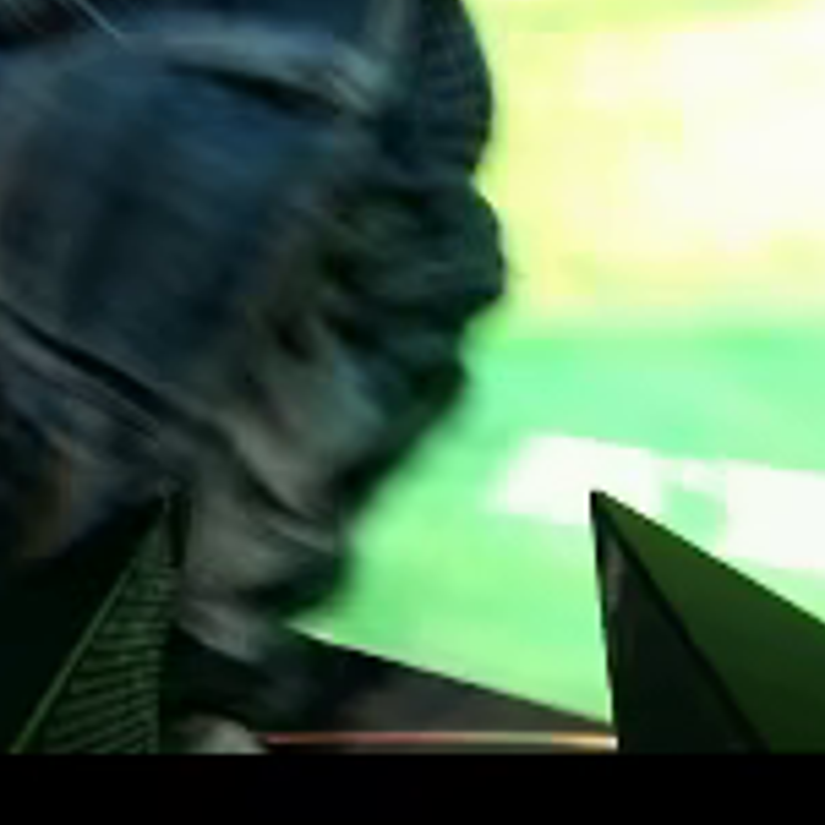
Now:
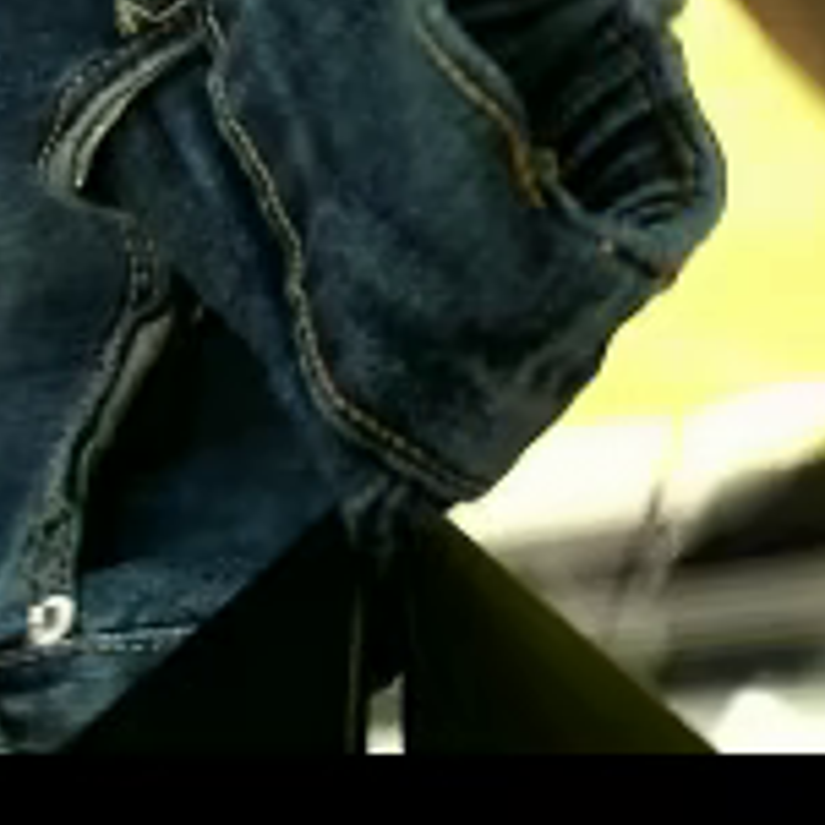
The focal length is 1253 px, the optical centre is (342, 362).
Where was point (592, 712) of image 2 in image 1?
on the gripper
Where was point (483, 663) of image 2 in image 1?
on the gripper
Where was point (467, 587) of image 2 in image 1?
on the gripper
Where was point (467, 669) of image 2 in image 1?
on the gripper
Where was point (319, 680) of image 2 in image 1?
on the gripper
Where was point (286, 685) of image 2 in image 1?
on the gripper
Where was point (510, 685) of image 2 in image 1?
on the gripper
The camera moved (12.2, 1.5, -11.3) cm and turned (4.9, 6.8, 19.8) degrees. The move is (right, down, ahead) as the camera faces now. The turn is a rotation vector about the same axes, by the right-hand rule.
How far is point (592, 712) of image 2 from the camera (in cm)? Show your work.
Same point in image 1: it moves with the camera, so can't triangulate
Estimated depth ≈ 10.6 cm
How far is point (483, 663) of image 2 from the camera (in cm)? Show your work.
Same point in image 1: it moves with the camera, so can't triangulate
Estimated depth ≈ 11.5 cm
